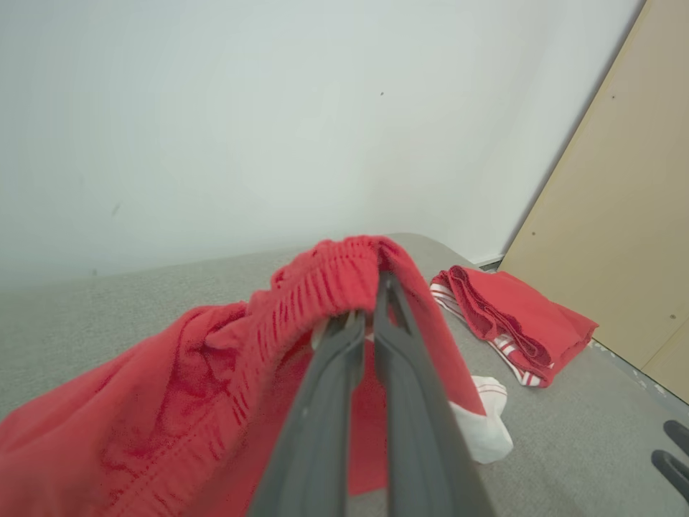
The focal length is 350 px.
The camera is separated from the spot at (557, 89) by 96.6 cm.
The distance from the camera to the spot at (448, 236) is 101.6 cm.
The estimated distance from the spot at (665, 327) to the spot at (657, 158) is 54.5 cm.
